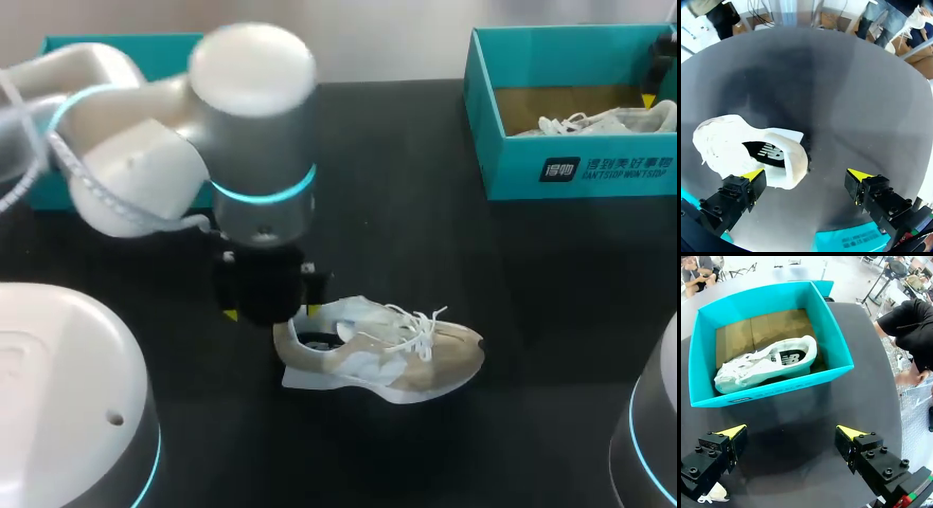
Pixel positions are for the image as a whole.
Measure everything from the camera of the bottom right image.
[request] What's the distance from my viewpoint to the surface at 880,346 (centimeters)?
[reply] Looks like 46.1 cm.
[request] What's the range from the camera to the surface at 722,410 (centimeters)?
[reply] It's roughly 31.0 cm from the lens.
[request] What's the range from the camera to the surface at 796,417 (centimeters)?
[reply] That's 34.9 cm.
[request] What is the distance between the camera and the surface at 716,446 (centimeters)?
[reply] Close to 5.5 cm.
